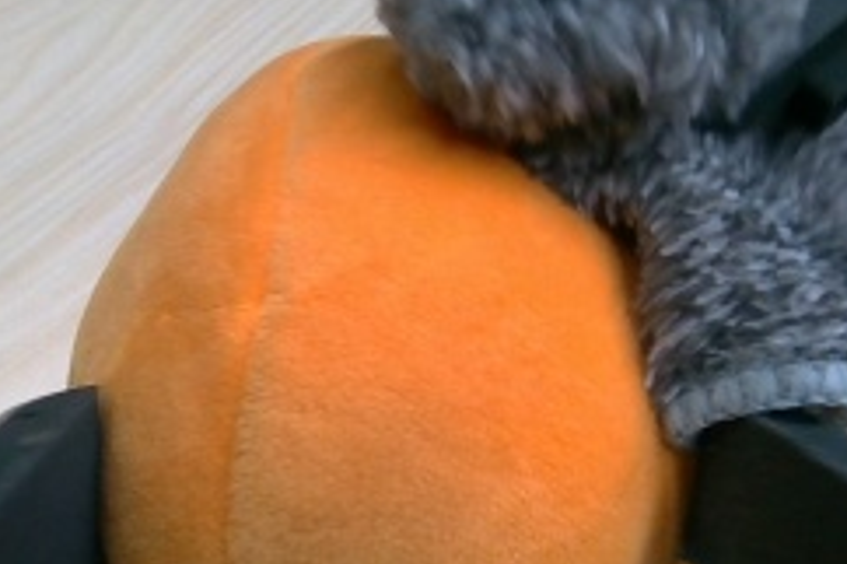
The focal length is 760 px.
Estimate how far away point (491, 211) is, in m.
0.09
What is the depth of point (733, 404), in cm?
8.1
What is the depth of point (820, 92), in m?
0.10
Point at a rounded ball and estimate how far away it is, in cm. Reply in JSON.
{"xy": [372, 467], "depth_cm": 7.6}
